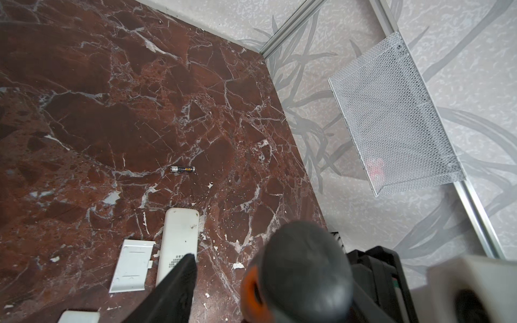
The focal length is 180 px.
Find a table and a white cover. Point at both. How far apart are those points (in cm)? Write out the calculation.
Table: at (112, 112), depth ≈ 28.7 cm
White cover: at (132, 266), depth ≈ 24.6 cm
Difference in the image plane ≈ 21.5 cm
Depth difference = 28.7 − 24.6 = 4.1 cm
Distance = √(difference in the image plane² + depth difference²) = √(21.5² + 4.1²) = 21.9 cm
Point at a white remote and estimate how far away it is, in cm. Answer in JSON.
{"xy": [180, 237], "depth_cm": 28.4}
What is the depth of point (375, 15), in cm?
52.5
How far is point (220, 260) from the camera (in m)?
0.336
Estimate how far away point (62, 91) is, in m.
0.252
